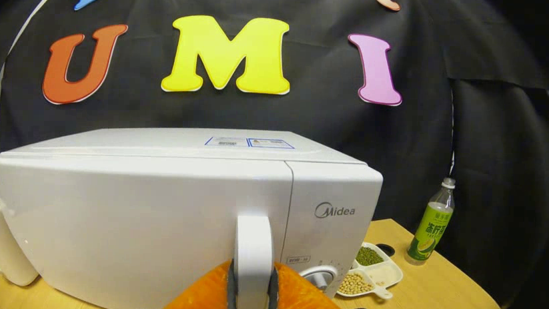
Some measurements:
- Is point (377, 247) nearer to the point the photo was taken from than point (139, 104)?
- Yes.
- Is point (189, 253) nearer to the point the photo was taken from than point (410, 141)?
- Yes.
- Is point (154, 185) nearer to the point the photo was taken from than point (431, 111)?
- Yes.
- Taking 80cm as the threshold, is point (296, 50) beyond it from the camera?
- No.
- How far is point (410, 141) from point (139, 104) (cm)?
- 82cm.
